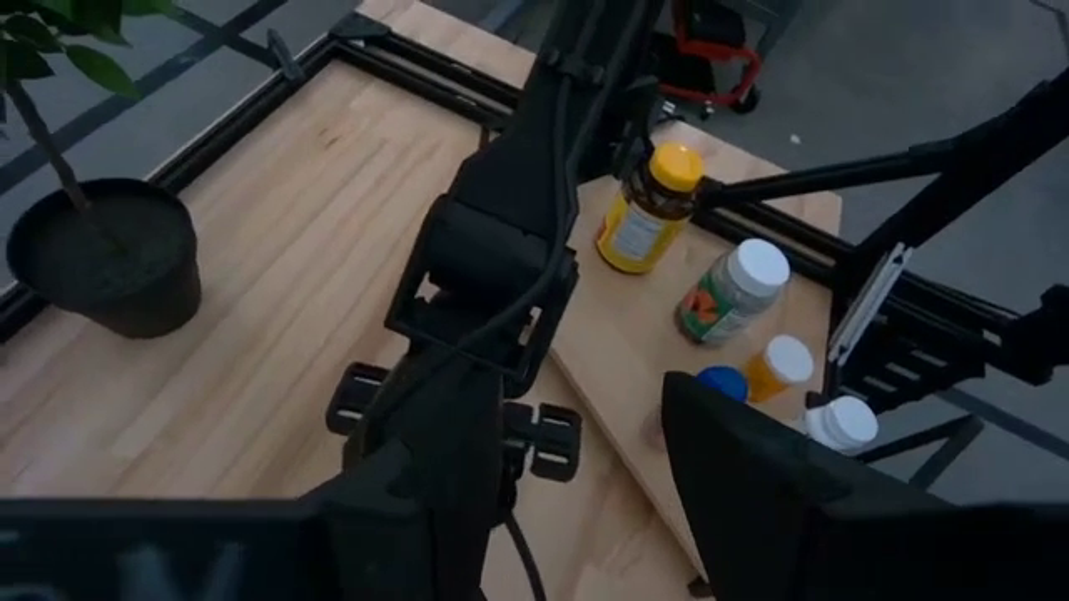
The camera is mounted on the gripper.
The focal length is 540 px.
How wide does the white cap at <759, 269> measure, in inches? 1.9 in
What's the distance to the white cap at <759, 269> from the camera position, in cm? 46.1 cm
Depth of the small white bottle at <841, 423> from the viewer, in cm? 44.0 cm
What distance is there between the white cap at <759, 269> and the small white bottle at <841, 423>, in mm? 142 mm
